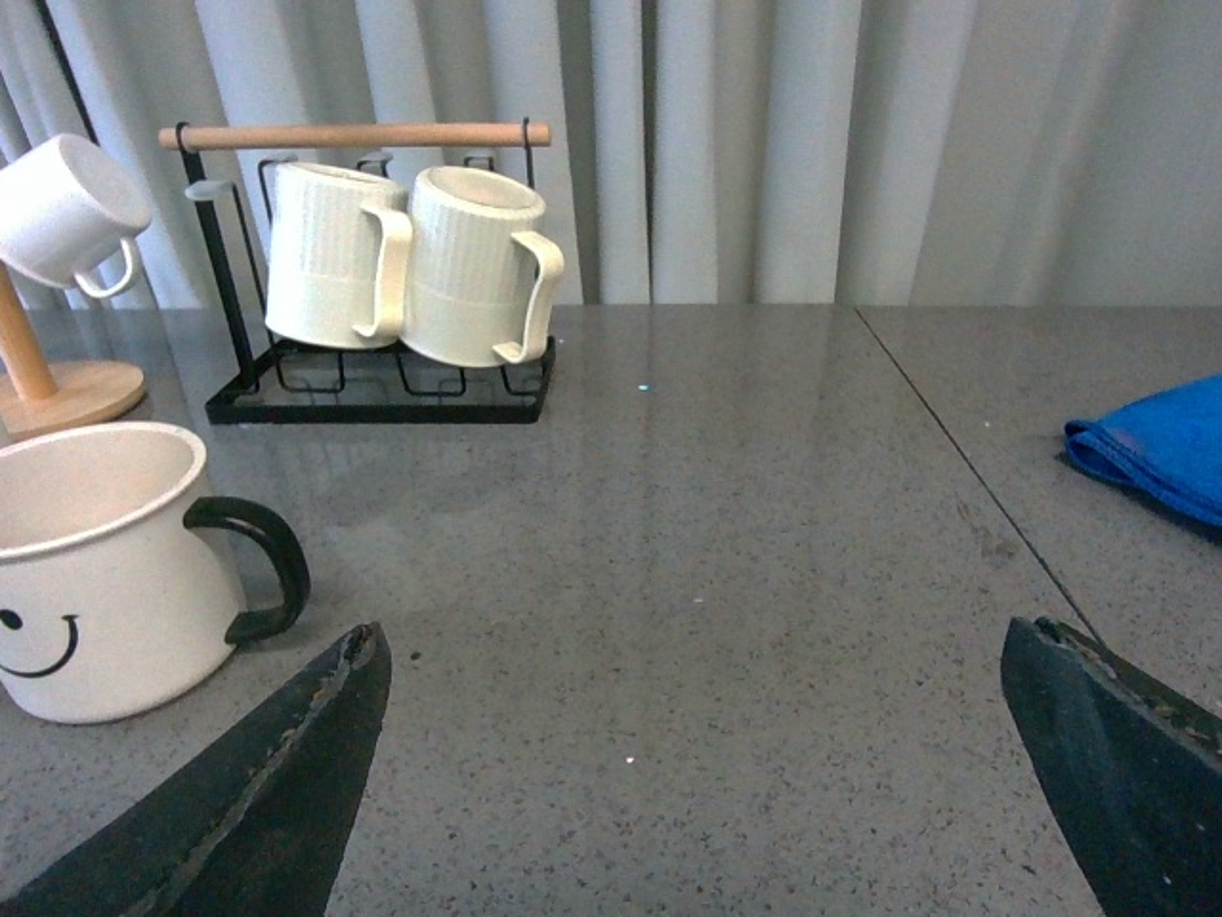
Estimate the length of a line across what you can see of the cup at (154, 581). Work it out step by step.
Physical size ≈ 11.4 cm
Endpoints: (154, 423), (154, 707)
Apparent size = 707 - 423 = 284 px
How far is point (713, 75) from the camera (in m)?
0.620
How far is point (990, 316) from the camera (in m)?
0.682
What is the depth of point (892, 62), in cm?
61.4
